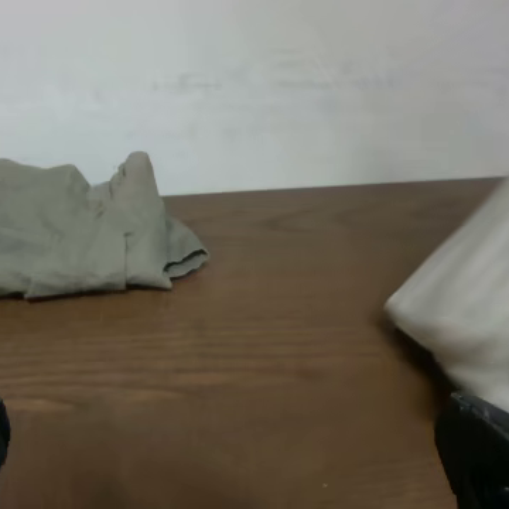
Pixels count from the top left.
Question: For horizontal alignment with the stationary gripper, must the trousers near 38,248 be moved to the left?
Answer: Nope.

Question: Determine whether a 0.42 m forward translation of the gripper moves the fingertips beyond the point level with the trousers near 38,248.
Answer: Yep.

